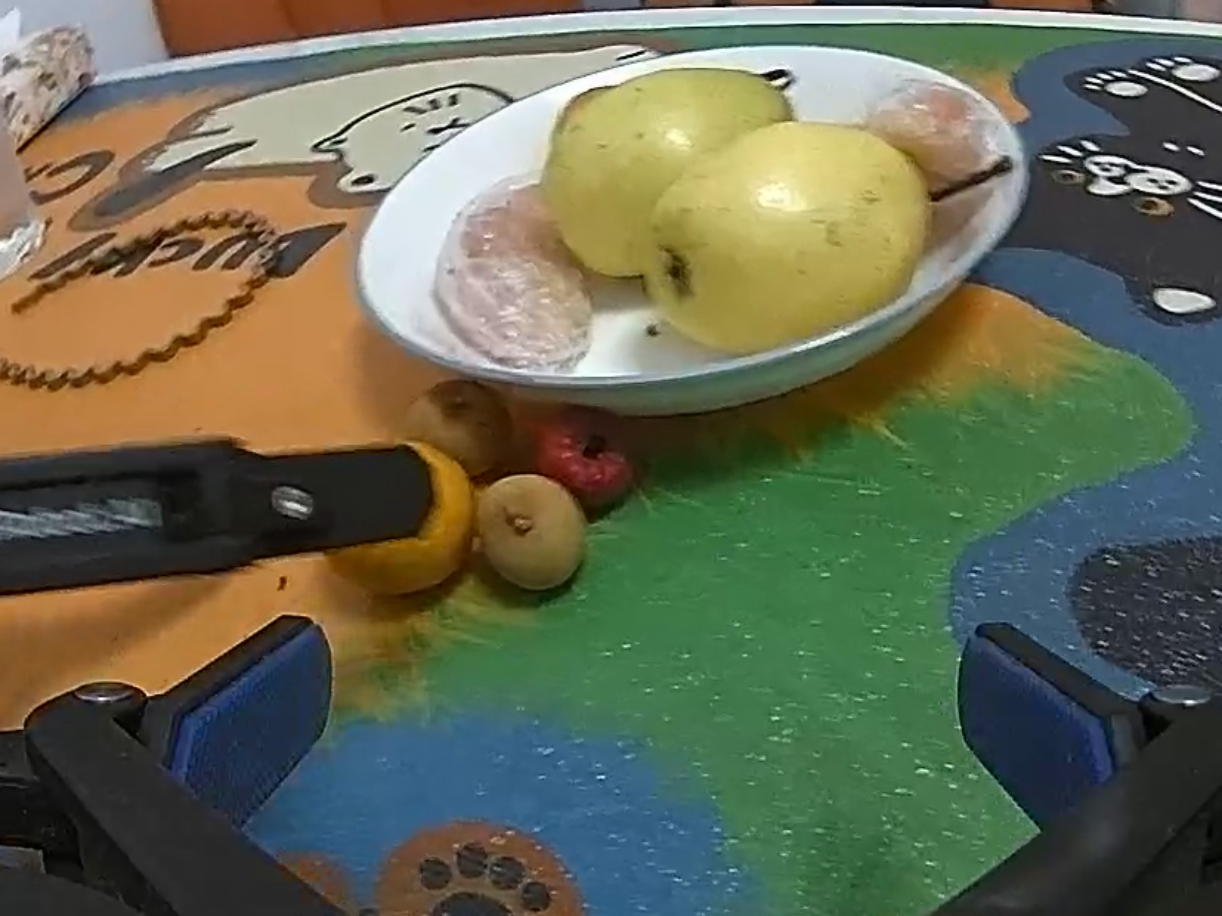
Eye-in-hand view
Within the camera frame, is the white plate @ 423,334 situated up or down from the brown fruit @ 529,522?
Up
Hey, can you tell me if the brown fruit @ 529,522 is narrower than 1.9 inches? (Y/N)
Y
